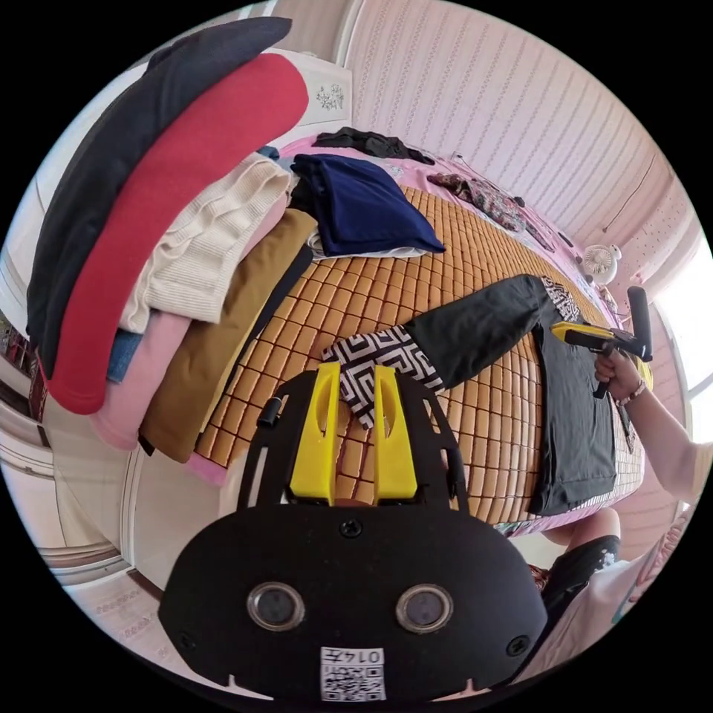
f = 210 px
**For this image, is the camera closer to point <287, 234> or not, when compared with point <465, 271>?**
yes

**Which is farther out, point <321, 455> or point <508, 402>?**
Point <508, 402>, it's more distant.

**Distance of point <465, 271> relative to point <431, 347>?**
Roughly 22.1 centimeters in a straight line.

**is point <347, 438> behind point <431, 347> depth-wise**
no

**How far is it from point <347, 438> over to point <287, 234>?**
Around 24.4 centimeters.

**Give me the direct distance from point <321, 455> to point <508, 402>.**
About 30.9 centimeters apart.

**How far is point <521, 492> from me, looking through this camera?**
Somewhere near 21.4 centimeters.

